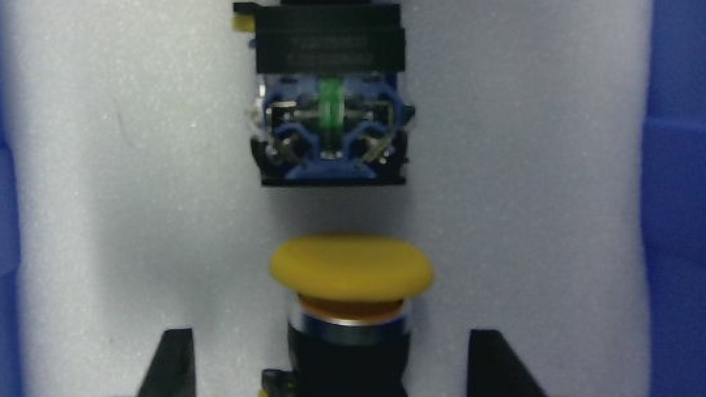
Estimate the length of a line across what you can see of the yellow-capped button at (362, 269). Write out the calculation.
Actual span: about 4.0 cm
Endpoints: (270, 269), (432, 269)
Span in pixels = 432 - 270 = 162 px
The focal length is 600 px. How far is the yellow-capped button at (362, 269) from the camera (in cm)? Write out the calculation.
Depth = focal length * actual span / span in pixels = 600 * 4.0 / 162 = 14.8 cm
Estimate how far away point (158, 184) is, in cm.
18.3
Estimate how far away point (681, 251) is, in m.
0.161
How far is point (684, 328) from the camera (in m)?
0.162
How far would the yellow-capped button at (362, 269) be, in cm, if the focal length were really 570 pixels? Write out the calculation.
Depth = focal length * actual span / span in pixels = 570 * 4.0 / 162 = 14.1 cm
